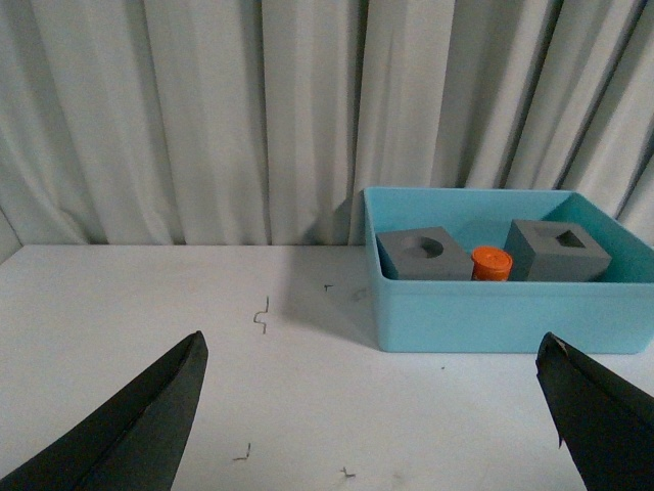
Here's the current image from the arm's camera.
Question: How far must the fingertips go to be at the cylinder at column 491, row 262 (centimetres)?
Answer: 38.6 cm.

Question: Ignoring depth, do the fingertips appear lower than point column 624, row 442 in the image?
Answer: No.

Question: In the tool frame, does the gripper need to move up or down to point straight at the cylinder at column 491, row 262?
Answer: Down.

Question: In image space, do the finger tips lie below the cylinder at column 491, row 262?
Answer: Yes.

